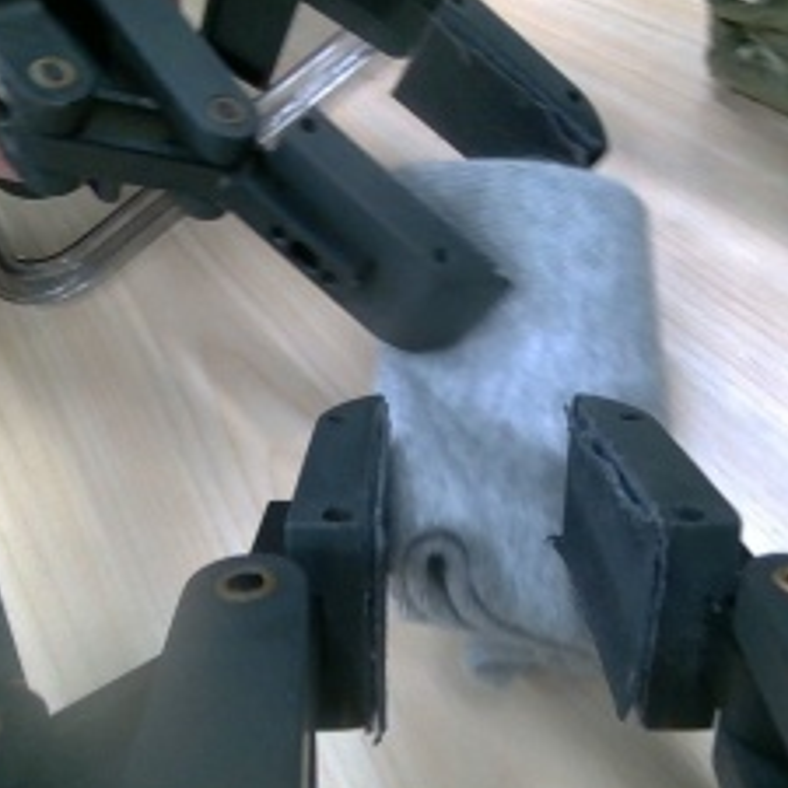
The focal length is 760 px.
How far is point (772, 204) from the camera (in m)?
0.153
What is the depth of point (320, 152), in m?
0.107
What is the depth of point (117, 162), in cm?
10.6
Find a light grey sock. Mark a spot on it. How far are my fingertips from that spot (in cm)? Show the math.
Where the fingertips would meet: pixel (471, 455), depth ≈ 11.2 cm
Light grey sock: pixel (558, 344), depth ≈ 9.8 cm
Forward = object depth - fingertip depth = 9.8 - 11.2 = -1.4 cm
Right of the fingertips ≈ 1.0 cm
Down from the fingertips ≈ -1.5 cm
Distance = sqrt(forward^2 + right^2 + down^2) = sqrt((-1.4)^2 + 1.0^2 + (-1.5)^2) = 2.3 cm
